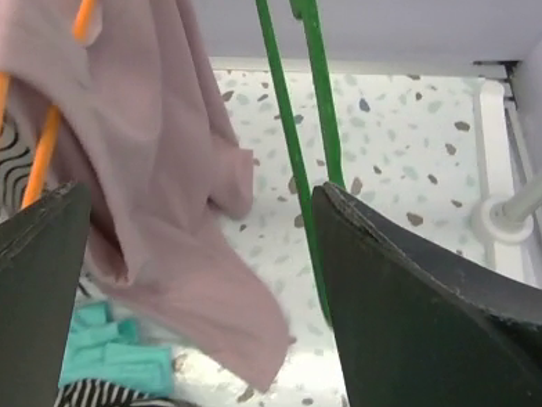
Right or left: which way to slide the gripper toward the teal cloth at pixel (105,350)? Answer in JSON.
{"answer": "left"}
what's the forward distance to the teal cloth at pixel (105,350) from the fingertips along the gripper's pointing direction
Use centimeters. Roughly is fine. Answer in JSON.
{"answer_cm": 9}
